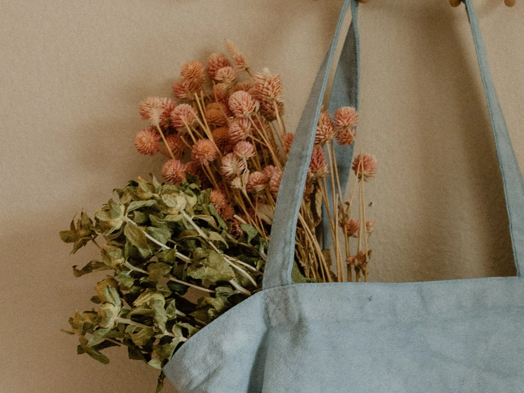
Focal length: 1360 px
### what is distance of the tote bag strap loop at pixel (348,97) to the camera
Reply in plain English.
The tote bag strap loop at pixel (348,97) is at a depth of 41.7 inches.

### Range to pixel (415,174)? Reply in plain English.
The distance between the camera and pixel (415,174) comes out to 42.0 inches.

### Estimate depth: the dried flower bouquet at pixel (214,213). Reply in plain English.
Measured from the camera, the dried flower bouquet at pixel (214,213) is 37.9 inches away.

